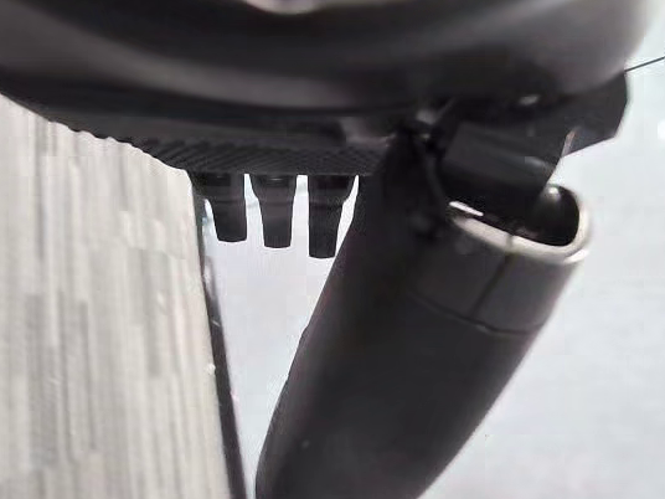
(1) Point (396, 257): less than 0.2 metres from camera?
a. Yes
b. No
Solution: a.
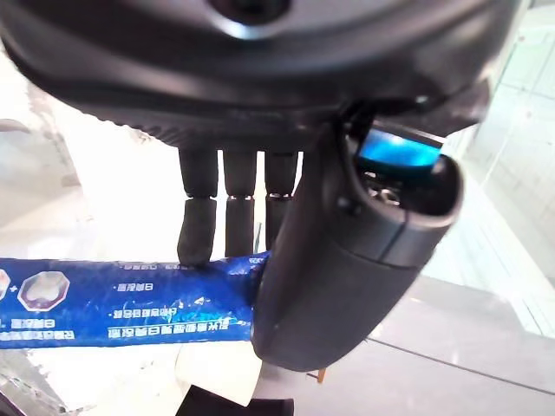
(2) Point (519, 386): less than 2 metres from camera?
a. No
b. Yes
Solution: b.
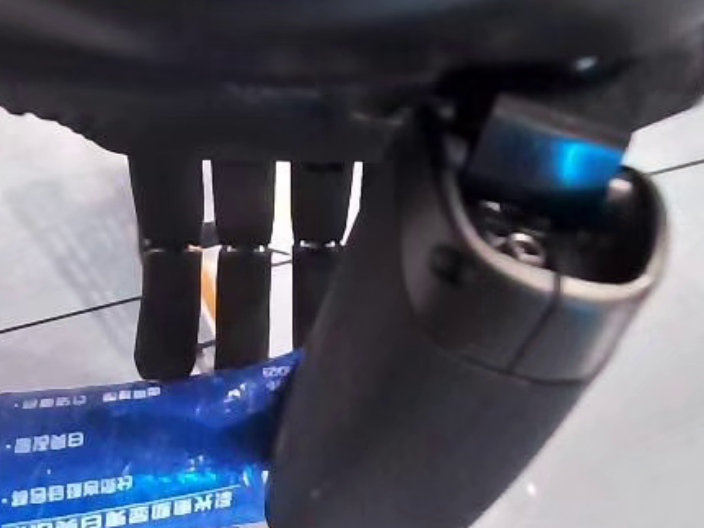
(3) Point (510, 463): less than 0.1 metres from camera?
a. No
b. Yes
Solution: b.
